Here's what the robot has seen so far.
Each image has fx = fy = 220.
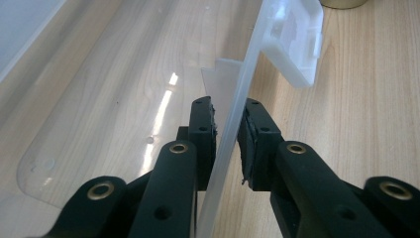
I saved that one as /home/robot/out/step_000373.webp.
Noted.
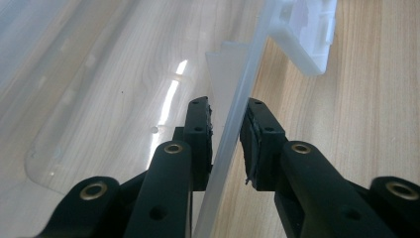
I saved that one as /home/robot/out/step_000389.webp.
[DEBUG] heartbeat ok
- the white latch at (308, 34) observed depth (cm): 12
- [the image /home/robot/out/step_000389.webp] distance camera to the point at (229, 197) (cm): 16
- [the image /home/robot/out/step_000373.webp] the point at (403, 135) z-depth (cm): 17
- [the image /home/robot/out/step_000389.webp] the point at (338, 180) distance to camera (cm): 6
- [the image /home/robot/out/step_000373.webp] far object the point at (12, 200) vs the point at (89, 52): point at (89, 52)
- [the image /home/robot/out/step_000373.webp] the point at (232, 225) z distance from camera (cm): 15
